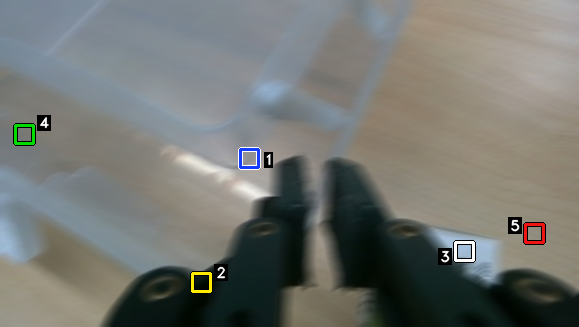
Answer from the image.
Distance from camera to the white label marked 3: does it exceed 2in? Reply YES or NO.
YES
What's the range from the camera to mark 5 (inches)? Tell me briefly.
7.7in or so.
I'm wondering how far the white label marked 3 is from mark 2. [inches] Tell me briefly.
The distance is about 3.5in.
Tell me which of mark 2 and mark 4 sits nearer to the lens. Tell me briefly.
Looks like mark 2.
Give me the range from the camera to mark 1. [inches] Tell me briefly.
About 8.8in.
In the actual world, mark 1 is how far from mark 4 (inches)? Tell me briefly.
My estimate is 7.6in.
